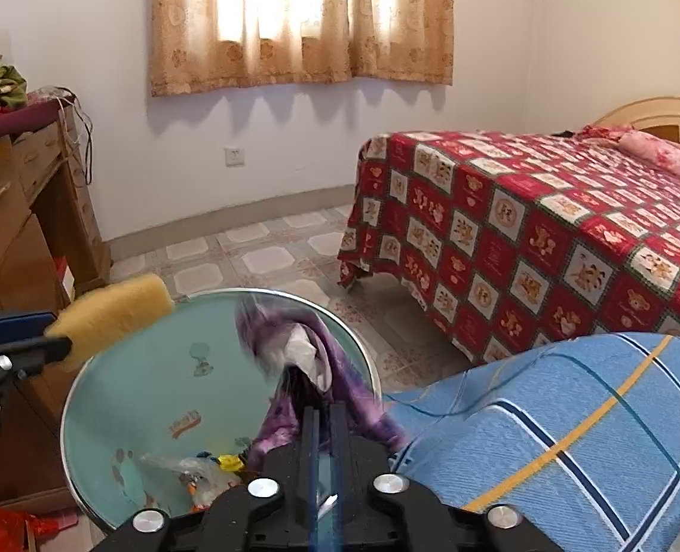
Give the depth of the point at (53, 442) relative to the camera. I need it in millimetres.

464 mm.

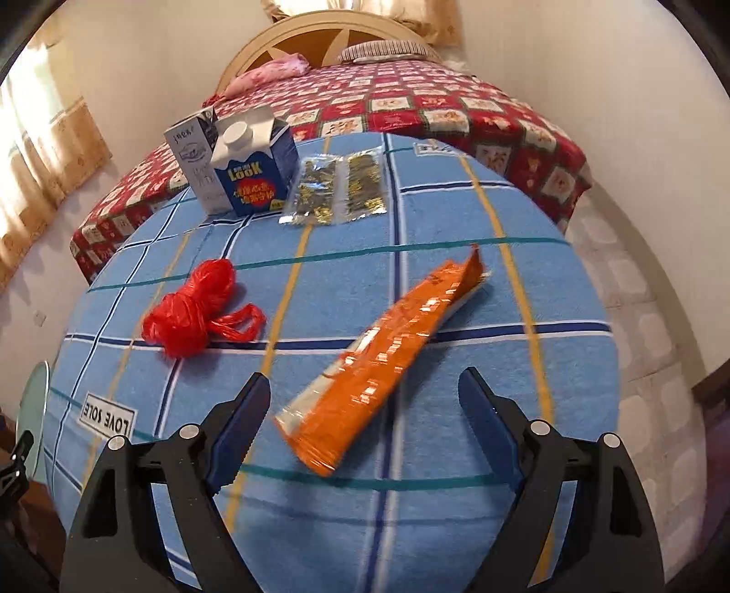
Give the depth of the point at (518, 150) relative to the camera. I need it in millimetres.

416 mm.

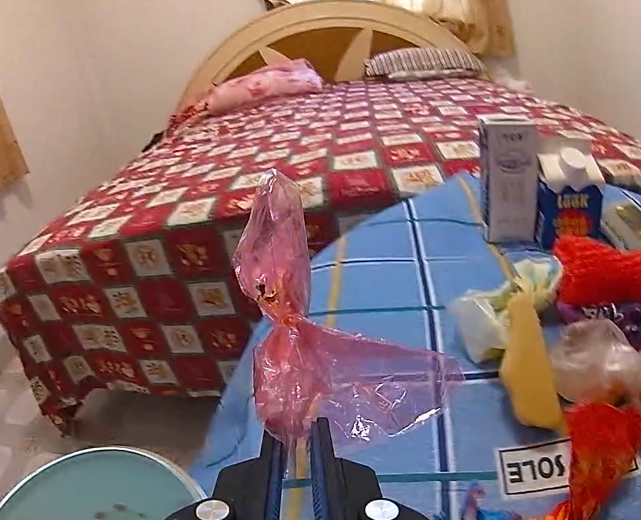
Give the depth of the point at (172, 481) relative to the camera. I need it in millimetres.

236 mm.

